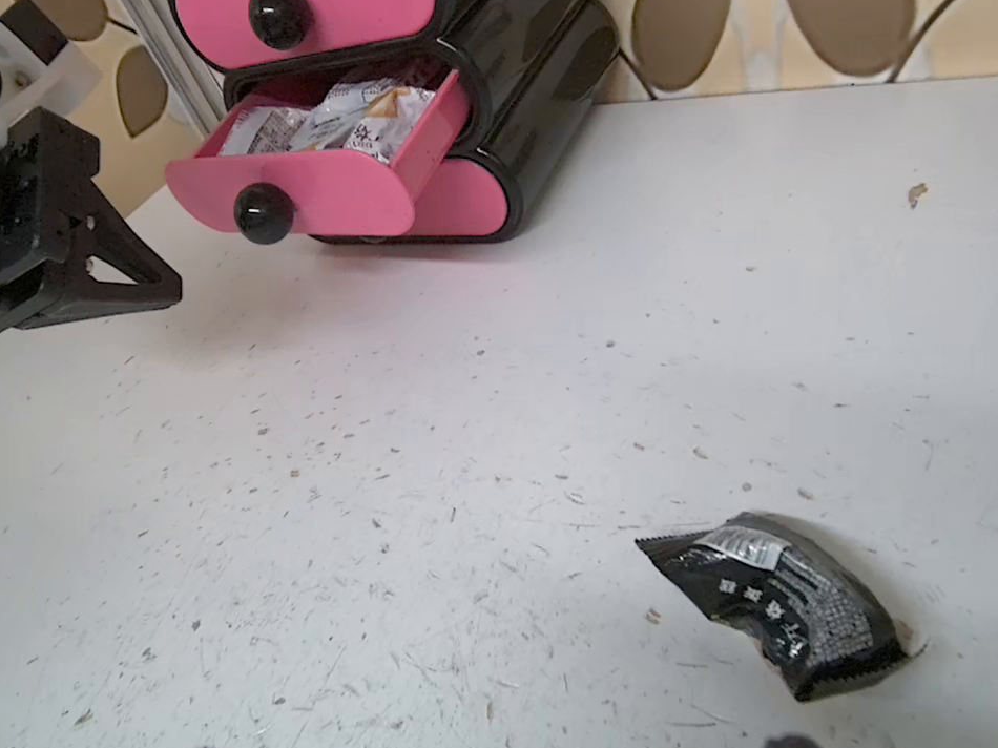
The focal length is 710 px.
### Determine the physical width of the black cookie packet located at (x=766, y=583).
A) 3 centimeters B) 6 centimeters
A) 3 centimeters

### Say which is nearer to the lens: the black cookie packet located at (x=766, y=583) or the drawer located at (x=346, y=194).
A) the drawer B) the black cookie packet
B) the black cookie packet

